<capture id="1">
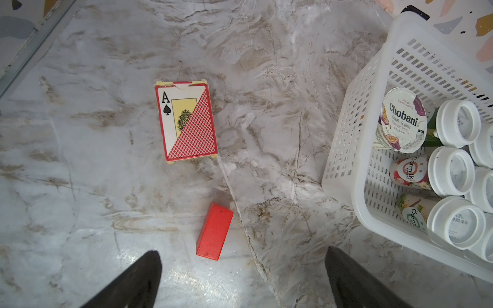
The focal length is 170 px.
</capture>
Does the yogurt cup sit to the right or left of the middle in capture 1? right
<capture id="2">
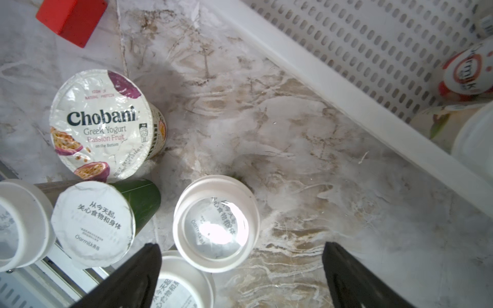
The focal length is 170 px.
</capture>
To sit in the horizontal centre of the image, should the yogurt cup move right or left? right
